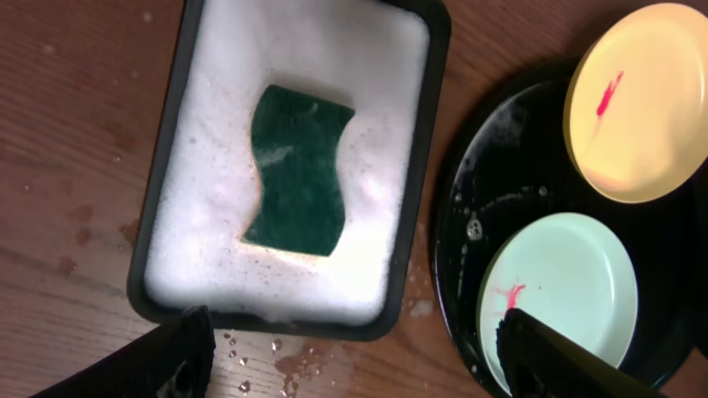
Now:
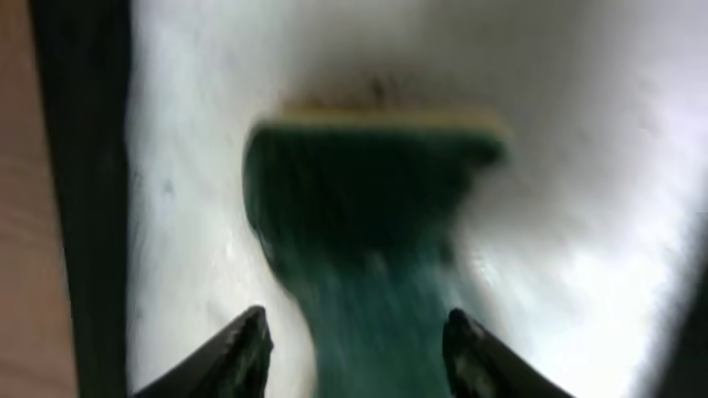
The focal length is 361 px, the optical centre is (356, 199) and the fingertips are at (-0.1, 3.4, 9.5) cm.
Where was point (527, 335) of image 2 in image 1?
[350, 211]
